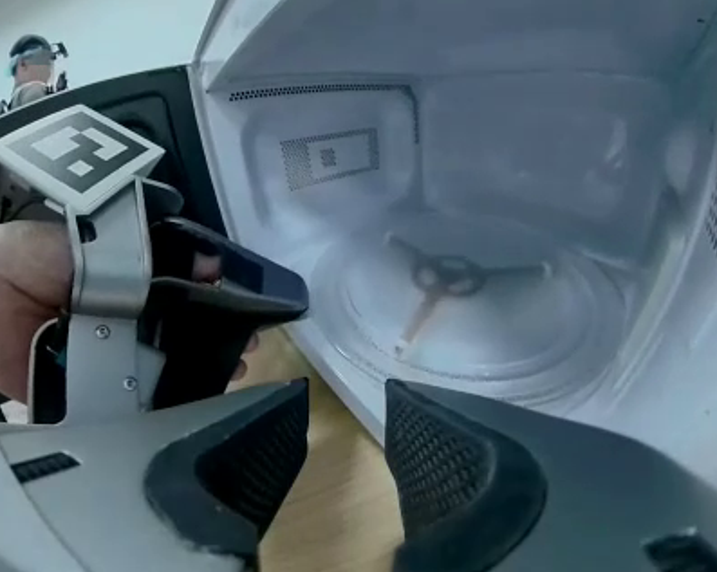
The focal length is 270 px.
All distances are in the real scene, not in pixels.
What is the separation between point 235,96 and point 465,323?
258 mm

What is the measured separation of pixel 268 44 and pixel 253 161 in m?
0.131

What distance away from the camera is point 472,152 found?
27.8 centimetres

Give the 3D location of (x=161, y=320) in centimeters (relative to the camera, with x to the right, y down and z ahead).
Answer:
(-10.1, 2.0, 12.3)

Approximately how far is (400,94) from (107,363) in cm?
36.0

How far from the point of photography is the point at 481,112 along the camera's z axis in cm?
24.4

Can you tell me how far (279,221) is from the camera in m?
0.267

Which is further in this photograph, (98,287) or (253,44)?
(253,44)

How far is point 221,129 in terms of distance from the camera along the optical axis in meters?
0.190

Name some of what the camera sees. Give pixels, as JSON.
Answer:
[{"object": "pale wooden tabletop", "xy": [315, 571]}, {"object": "round clear glass turntable plate", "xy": [495, 327]}]

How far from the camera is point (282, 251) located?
0.276 meters

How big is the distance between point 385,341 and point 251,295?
0.099 meters

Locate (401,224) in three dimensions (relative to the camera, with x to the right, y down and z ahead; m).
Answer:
(0.052, -0.073, 0.319)

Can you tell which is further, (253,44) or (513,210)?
(513,210)

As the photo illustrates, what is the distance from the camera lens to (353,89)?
24.4cm

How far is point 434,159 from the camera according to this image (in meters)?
0.324

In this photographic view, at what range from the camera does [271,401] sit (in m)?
0.083

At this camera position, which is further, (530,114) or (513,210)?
(513,210)
